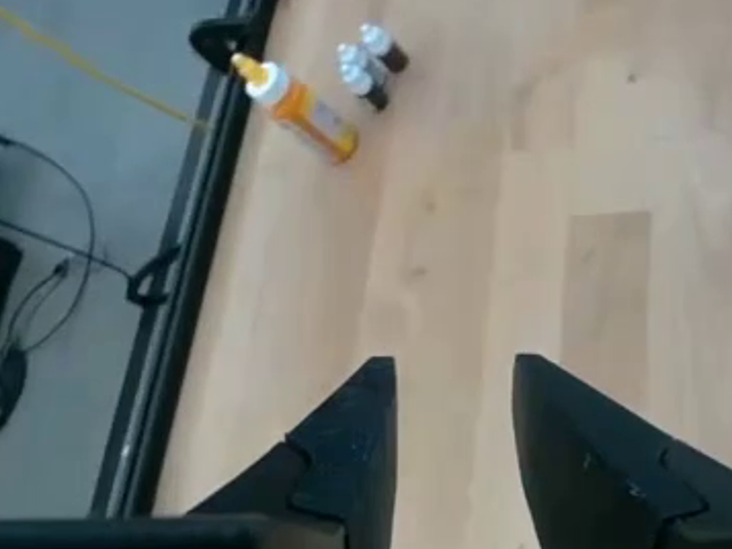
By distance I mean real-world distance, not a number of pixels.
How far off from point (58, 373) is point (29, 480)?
30.9 centimetres

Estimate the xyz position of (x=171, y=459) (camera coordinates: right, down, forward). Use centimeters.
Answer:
(-14.6, 14.0, 50.6)

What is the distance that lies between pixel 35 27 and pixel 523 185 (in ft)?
10.569

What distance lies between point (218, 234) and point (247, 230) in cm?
3.2

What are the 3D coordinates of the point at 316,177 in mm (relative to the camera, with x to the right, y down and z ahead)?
(-38, -77, 525)

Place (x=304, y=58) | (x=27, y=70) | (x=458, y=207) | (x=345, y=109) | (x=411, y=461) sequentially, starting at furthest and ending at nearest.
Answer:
(x=27, y=70)
(x=304, y=58)
(x=345, y=109)
(x=458, y=207)
(x=411, y=461)

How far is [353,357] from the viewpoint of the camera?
0.448m

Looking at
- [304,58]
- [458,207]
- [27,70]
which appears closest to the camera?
[458,207]

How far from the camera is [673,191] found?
36.8 cm

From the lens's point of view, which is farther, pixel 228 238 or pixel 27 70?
pixel 27 70

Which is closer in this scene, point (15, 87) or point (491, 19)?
point (491, 19)

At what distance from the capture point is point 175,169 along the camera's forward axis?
206.8 cm

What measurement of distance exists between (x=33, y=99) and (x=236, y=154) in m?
2.606

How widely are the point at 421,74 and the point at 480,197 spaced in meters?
0.126

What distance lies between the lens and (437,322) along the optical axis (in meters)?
0.423

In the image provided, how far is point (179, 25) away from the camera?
235.7cm

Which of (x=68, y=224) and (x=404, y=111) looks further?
(x=68, y=224)

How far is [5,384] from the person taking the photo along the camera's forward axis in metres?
2.169

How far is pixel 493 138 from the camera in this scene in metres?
0.447

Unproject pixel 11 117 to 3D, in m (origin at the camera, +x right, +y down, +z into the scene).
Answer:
(-1.493, -0.662, 2.820)

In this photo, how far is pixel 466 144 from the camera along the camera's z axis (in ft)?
1.500

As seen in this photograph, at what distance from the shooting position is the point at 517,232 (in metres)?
0.412

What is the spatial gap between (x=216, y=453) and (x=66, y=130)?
7.816ft
